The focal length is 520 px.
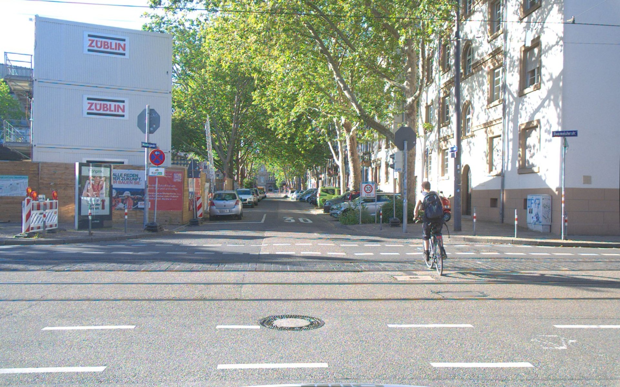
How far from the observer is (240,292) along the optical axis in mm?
8082

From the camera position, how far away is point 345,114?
116 ft

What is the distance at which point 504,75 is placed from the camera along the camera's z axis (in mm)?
23999

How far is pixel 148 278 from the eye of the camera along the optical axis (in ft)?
30.9

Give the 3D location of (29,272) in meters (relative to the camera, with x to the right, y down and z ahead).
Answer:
(-5.51, 1.51, 10.08)

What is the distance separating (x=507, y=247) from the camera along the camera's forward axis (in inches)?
610

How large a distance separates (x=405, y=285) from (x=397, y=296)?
1.14m

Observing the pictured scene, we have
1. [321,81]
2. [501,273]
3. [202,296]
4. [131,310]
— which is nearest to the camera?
[131,310]

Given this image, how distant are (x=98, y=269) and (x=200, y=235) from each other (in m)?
8.08

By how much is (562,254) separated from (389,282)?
6.98 m

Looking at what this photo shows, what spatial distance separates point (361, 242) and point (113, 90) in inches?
597

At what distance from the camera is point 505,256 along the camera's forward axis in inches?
525

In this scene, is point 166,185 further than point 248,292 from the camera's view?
Yes

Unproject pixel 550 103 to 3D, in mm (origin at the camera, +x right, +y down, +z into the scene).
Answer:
(9039, -3201, 20035)

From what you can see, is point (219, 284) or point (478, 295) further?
point (219, 284)

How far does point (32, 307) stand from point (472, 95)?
82.0 feet

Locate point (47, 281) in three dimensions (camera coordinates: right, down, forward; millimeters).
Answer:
(-4605, 1487, 8976)

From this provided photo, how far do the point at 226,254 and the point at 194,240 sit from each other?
3858 millimetres

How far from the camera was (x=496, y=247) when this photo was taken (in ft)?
51.3

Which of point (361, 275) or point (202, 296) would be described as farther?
point (361, 275)

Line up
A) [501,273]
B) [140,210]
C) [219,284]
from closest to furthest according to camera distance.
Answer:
[219,284]
[501,273]
[140,210]

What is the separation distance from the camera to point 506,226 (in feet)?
70.2

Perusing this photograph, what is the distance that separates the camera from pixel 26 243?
15.6 meters
